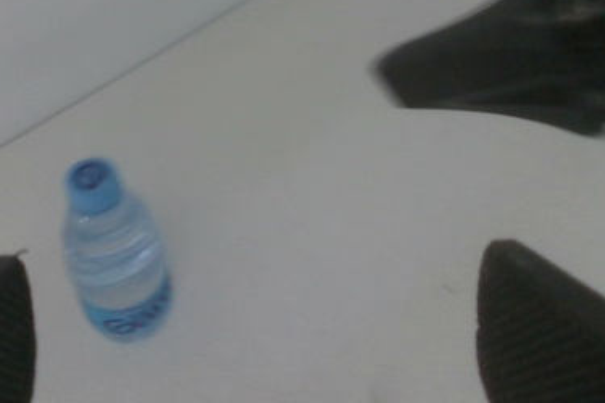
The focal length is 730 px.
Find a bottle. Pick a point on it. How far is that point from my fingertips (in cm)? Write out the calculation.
Where the fingertips would meet: pixel (263, 291), depth ≈ 11.9 cm
Bottle: pixel (113, 257), depth ≈ 43.2 cm
Ahead = object depth - fingertip depth = 43.2 - 11.9 = 31.3 cm
Right of the fingertips ≈ -7.9 cm
Down from the fingertips ≈ 5.5 cm
Total distance = sqrt(ahead^2 + right^2 + down^2) = sqrt(31.3^2 + (-7.9)^2 + 5.5^2) = 32.7 cm
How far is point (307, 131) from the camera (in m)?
0.657
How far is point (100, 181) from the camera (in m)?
0.404
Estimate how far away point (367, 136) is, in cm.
64.9
